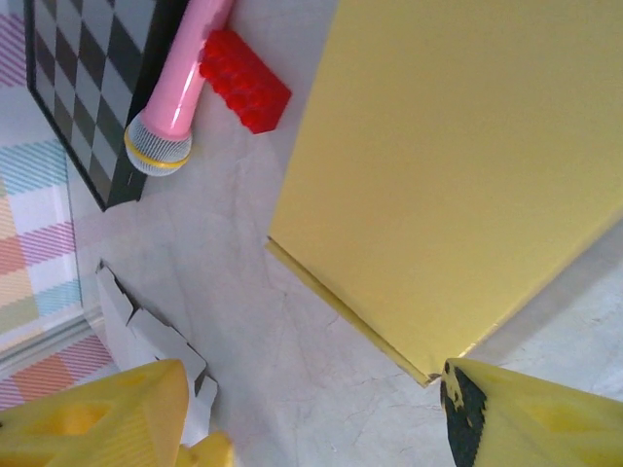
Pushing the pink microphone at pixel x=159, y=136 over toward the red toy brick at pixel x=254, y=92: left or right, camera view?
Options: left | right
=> right
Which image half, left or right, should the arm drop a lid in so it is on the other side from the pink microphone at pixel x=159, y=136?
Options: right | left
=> right
